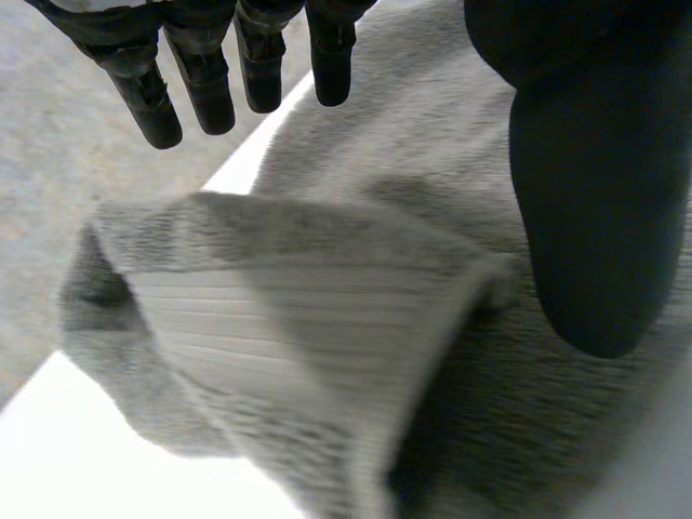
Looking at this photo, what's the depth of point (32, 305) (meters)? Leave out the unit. 0.59
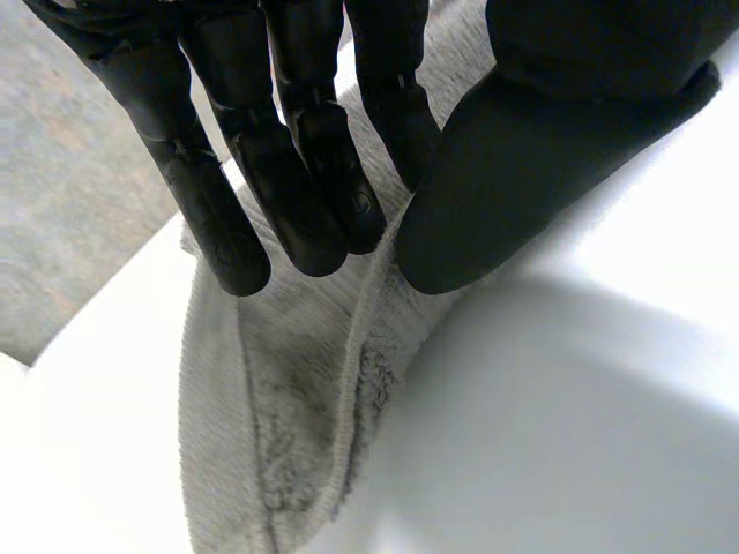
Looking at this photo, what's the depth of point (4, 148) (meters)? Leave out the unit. 0.52
